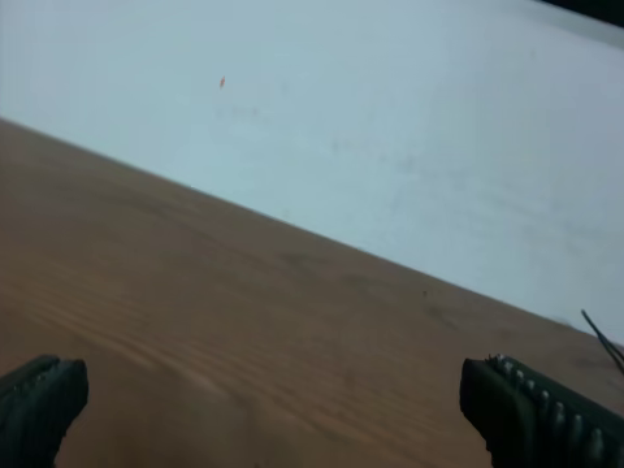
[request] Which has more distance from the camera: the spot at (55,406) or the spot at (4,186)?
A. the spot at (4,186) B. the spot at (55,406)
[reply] A.
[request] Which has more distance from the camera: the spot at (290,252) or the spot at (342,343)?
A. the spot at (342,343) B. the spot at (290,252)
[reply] B.
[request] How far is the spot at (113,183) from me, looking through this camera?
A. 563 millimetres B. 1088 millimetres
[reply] A.
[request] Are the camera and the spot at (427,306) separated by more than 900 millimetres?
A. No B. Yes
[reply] A.
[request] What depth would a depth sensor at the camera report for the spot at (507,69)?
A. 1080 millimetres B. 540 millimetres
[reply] B.
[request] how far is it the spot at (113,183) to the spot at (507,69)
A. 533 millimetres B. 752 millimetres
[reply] A.
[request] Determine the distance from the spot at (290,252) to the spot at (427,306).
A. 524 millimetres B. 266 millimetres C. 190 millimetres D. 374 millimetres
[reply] C.
